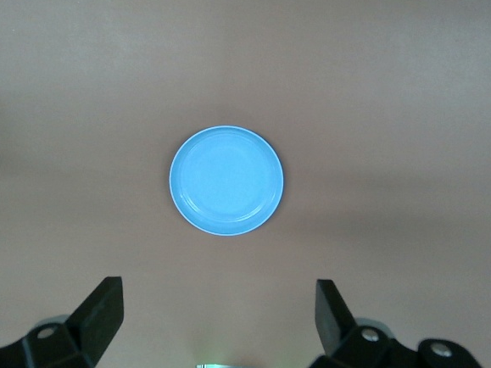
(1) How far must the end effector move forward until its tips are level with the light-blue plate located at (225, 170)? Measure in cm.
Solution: The forward offset of the light-blue plate located at (225, 170) from the gripper's fingertips along the gripper's axis is 42.5 centimeters.
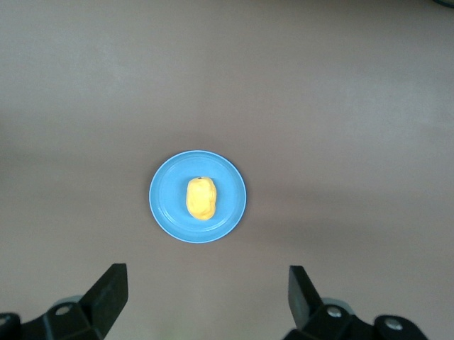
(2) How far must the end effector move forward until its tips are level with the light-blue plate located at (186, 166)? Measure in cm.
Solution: The forward offset of the light-blue plate located at (186, 166) from the gripper's fingertips along the gripper's axis is 41.1 centimeters.
